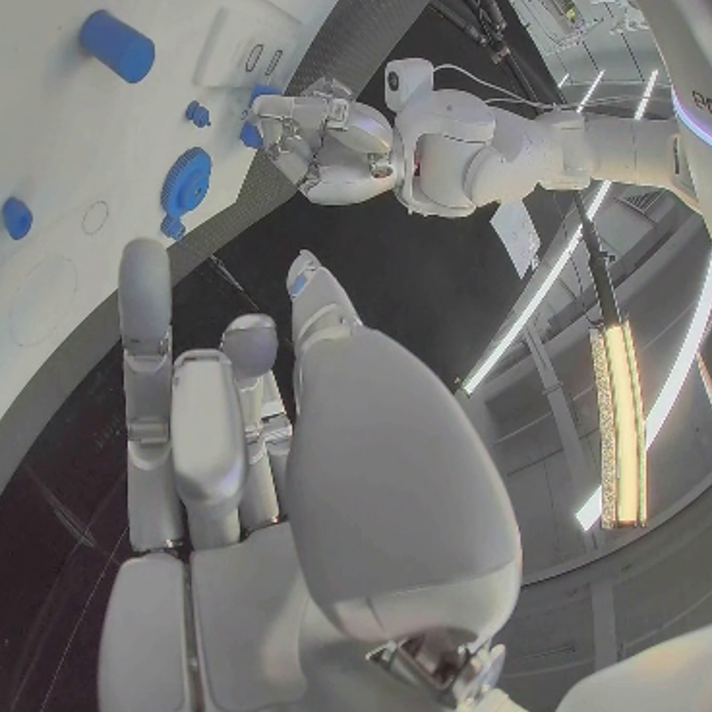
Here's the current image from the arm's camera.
I'd like the distance from the camera to the point at column 151, row 144. I need it in centimetres. Just the number. Answer: 13.4
Depth-wise, the point at column 122, row 229 or the point at column 504, row 405: which comes first? Answer: point at column 122, row 229
Estimate the real-world distance between the point at column 122, row 229 and the point at column 471, row 345. I need it in centimetres. Just the number. Answer: 134.7
Distance of the point at column 509, row 403 from the lens? I need it in centimetres. Just the number. Answer: 299.5
The point at column 256, row 173 or the point at column 494, row 211: which one is farther away from the camera? Answer: point at column 494, row 211
How far from the camera would you say the point at column 471, row 345 is? I need it in centimetres. Just the number. Answer: 125.7
If you measured straight from the point at column 494, row 211 to the point at column 151, row 144 with a ruler, what would you get? I need it in centimetres. Just the number. Answer: 123.7
